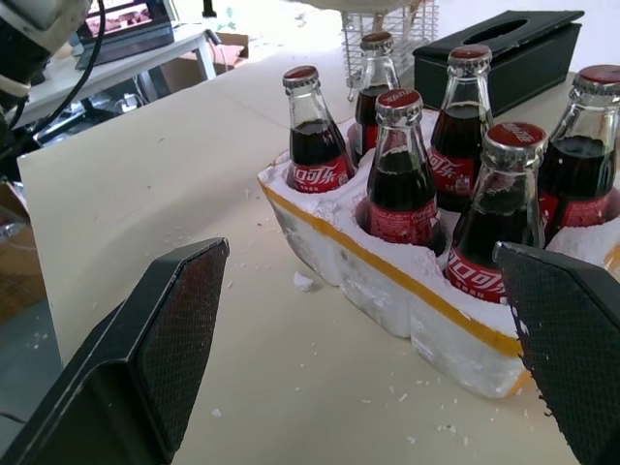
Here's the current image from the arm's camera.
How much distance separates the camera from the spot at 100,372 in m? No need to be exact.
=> 0.05 meters
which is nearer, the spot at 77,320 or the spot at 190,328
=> the spot at 190,328
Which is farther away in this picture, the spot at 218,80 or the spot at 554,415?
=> the spot at 218,80
